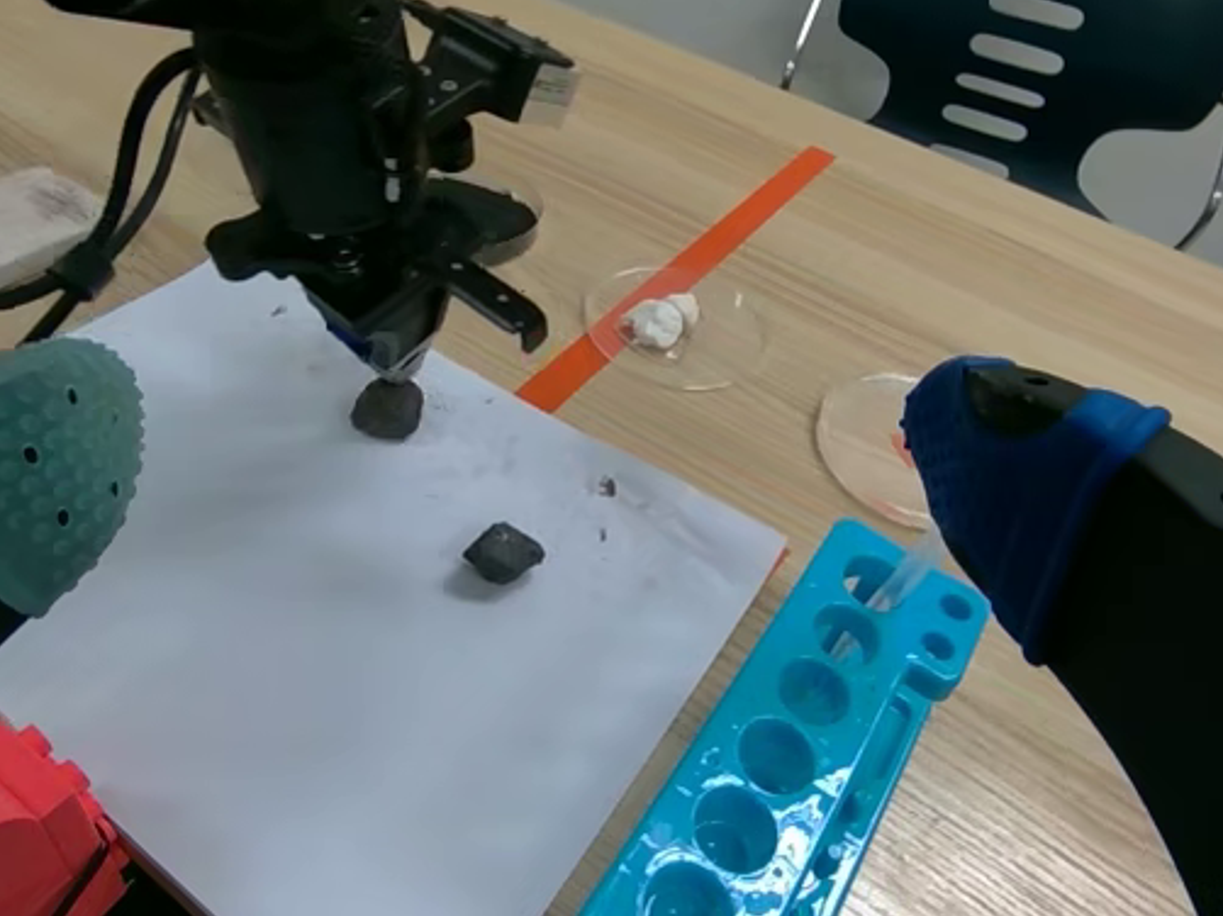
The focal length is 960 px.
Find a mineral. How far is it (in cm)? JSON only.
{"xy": [388, 410], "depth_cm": 38.3}
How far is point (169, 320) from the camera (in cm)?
42.3
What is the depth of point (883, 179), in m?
0.618
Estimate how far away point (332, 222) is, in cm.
28.7
